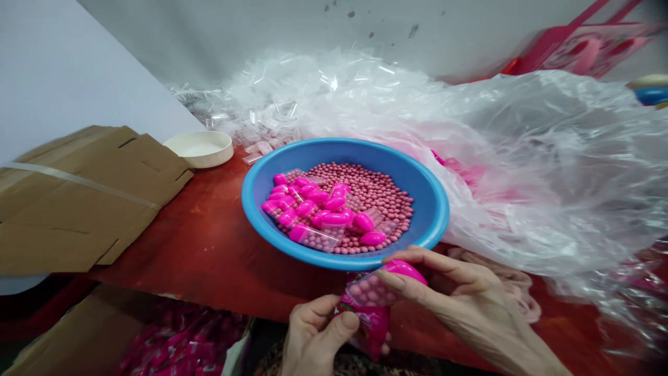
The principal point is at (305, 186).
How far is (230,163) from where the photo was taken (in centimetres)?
48.3

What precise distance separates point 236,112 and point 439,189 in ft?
2.116

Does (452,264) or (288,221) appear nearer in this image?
(452,264)

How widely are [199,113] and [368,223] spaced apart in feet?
2.357

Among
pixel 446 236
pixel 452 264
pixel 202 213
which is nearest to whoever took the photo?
pixel 452 264

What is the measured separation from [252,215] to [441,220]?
0.870ft

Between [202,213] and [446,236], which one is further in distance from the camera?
[202,213]

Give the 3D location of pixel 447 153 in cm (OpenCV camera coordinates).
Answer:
(33.5, -10.4, 38.8)

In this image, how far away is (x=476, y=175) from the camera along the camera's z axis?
345 mm

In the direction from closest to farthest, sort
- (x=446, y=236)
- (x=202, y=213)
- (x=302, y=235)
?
(x=302, y=235)
(x=446, y=236)
(x=202, y=213)

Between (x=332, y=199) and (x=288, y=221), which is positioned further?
(x=332, y=199)

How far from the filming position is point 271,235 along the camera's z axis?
0.707 ft

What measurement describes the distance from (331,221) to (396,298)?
0.126 meters

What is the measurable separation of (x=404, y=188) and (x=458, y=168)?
0.569 ft

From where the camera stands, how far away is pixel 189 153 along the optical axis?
1.564 ft

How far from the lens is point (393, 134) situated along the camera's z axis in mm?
340

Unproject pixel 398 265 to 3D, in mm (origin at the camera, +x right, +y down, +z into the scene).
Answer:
(84, 96, 150)

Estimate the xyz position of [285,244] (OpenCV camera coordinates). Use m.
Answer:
(-0.026, 0.098, 0.209)

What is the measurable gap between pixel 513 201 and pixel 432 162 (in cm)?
14.6

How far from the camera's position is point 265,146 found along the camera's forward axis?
19.96 inches

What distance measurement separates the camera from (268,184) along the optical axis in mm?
342

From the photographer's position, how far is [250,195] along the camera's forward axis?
264mm

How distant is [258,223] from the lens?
0.742 feet
